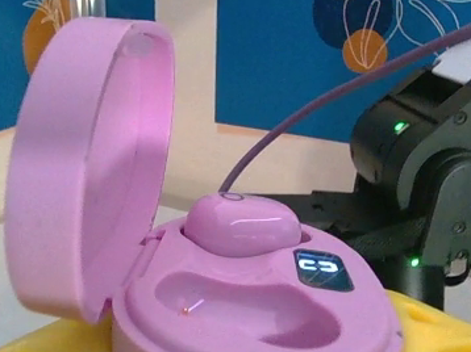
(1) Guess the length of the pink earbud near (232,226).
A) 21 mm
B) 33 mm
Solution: A
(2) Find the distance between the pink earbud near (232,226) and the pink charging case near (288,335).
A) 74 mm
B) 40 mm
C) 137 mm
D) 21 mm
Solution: D
